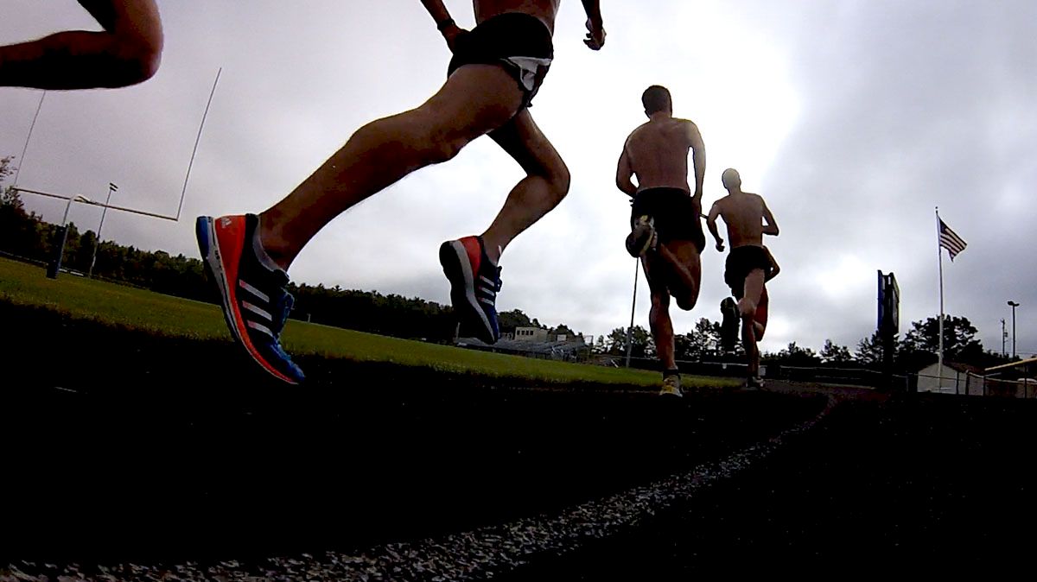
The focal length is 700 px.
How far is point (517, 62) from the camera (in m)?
1.345
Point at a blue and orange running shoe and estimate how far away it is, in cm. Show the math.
Pixel: (249, 289)
Edges: (219, 217), (289, 382)
Size in pixels = sqrt((289 - 219)^2 + (382 - 217)^2) = 179 px
Real size ≈ 30.8 cm
Depth = focal length * real size / size in pixels = 700 * 30.8 / 179 = 120.4 cm
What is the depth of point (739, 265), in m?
5.478
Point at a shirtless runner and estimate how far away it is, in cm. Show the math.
Pixel: (665, 218)
Edges: (657, 85), (672, 393)
Size in pixels = sqrt((672 - 657)^2 + (393 - 85)^2) = 308 px
Real size ≈ 167.8 cm
Depth = focal length * real size / size in pixels = 700 * 167.8 / 308 = 381.4 cm
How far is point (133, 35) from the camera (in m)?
1.236
